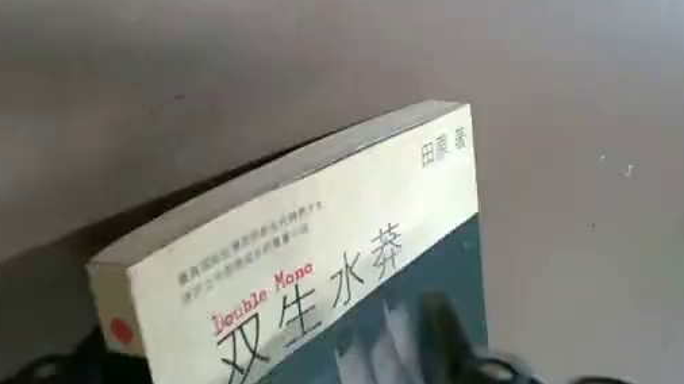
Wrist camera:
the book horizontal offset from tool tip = Left by 6 millimetres.
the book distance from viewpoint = 144 millimetres.
